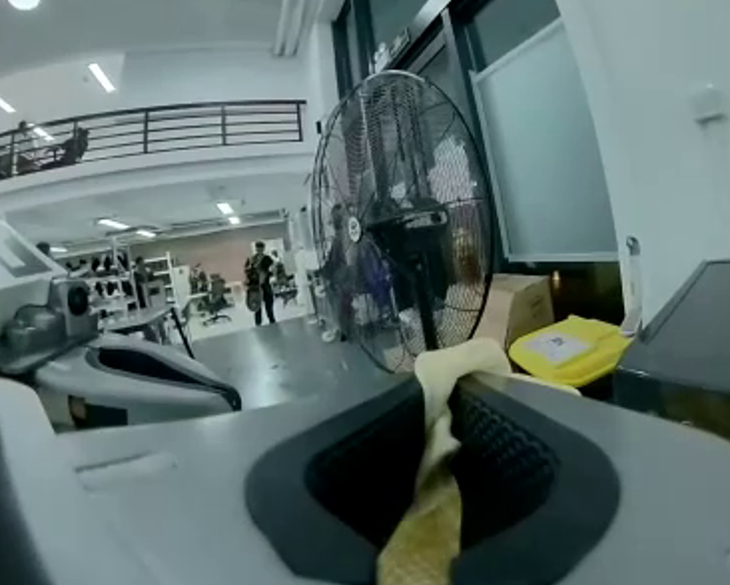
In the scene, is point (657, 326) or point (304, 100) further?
point (304, 100)

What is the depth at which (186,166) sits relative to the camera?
168.61 inches

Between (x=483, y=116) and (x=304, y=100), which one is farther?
(x=304, y=100)

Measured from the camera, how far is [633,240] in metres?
0.382

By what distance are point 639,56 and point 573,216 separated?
2.743 feet

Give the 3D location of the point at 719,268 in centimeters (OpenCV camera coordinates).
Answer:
(65.3, -0.4, 32.9)

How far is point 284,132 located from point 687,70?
17.202 feet

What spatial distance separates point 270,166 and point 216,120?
116.4 cm

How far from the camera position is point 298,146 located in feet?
15.256

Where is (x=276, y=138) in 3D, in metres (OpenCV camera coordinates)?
(-1.563, -2.439, 4.634)

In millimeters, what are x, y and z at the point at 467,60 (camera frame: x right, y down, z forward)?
(597, -1474, 1489)

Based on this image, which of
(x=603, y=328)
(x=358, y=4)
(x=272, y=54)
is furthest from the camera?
(x=272, y=54)

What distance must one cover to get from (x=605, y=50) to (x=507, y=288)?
103.5 centimetres

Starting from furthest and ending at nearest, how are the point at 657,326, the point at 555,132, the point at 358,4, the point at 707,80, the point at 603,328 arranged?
the point at 358,4, the point at 555,132, the point at 603,328, the point at 707,80, the point at 657,326

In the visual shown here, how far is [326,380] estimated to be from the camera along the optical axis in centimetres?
253.8

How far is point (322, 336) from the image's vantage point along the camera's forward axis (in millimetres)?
3795

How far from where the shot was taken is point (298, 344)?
3715mm

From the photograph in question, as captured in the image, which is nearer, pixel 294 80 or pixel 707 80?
pixel 707 80

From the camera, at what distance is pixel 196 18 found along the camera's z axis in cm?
345.5

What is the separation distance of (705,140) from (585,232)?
789mm

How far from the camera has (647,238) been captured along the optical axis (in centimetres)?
65.5

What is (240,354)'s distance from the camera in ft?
12.039

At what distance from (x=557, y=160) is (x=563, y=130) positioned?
0.155 m
